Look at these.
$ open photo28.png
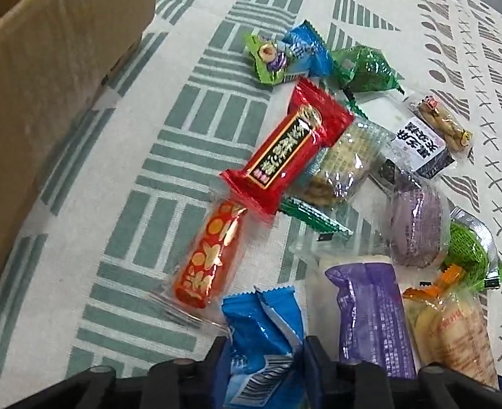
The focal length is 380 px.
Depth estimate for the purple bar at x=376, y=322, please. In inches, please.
Close to 6.0in.
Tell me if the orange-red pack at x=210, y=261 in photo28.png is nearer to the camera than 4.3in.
no
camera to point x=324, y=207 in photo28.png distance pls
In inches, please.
The camera is 7.9in from point x=324, y=207 in photo28.png.
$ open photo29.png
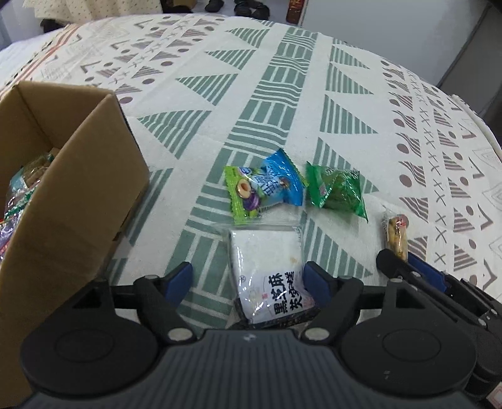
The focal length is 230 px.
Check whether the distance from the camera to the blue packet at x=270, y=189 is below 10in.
yes
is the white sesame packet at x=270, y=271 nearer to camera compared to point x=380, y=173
yes
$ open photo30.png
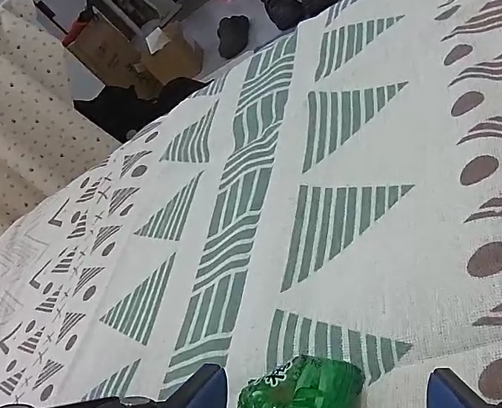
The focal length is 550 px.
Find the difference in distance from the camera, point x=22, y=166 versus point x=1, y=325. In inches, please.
Point x=22, y=166 is farther by 13.1in.
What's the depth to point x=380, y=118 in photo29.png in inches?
Looks like 9.5in.
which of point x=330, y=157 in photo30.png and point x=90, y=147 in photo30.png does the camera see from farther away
Point x=90, y=147 in photo30.png.
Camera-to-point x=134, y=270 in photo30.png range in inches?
It's about 15.9in away.
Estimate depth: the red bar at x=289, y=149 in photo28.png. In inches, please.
6.8in.
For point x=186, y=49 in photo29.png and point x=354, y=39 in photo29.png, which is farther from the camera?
Farther: point x=354, y=39 in photo29.png
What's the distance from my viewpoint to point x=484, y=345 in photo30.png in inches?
Around 6.7in.
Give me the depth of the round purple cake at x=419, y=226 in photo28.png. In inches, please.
Somewhere near 7.0in.
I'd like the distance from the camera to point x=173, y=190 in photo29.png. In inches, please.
Roughly 7.2in.
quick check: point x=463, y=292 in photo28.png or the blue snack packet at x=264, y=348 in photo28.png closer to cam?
The closer one is the blue snack packet at x=264, y=348 in photo28.png.
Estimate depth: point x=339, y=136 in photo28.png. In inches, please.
6.9in from the camera.
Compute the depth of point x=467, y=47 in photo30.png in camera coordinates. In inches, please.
About 10.9in.
